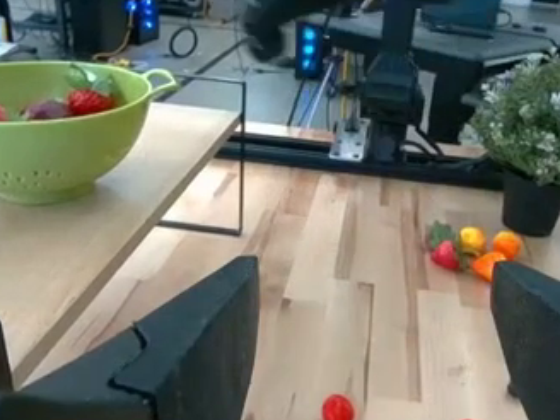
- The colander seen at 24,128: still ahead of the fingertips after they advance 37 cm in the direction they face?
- no
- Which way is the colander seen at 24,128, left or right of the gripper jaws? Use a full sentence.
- With the gripper as reference, the colander seen at 24,128 sits to the left.
